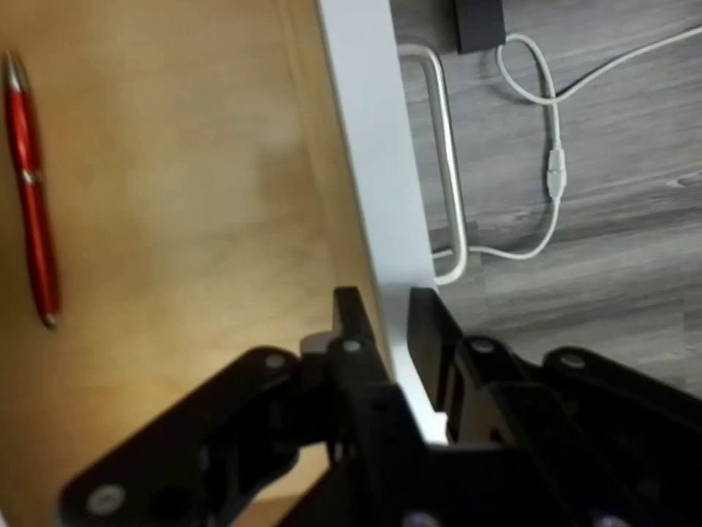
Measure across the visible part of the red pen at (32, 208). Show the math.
Physical span: about 13.6 cm
Opposite edges: (11, 53), (49, 327)
Span in pixels = sqrt((49 - 11)^2 + (327 - 53)^2) = 277 px
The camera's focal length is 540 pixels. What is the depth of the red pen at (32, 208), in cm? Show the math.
Distance from the camera = focal length * physical span / span in pixels = 540 * 13.6 / 277 = 26.5 cm
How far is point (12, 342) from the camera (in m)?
0.29
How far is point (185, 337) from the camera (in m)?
0.29
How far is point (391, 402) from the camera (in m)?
0.10
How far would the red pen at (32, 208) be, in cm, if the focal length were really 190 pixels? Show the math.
Distance from the camera = focal length * physical span / span in pixels = 190 * 13.6 / 277 = 9.3 cm
